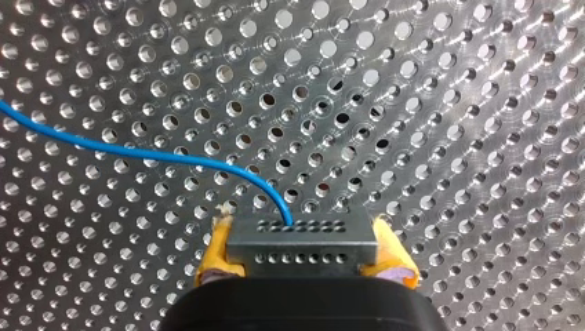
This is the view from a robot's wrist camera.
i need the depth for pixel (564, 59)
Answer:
21.7cm
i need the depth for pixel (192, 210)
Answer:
26.8cm
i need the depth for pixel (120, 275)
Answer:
29.1cm
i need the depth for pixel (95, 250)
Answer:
28.5cm
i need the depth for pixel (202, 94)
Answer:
24.1cm
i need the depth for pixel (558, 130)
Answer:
23.0cm
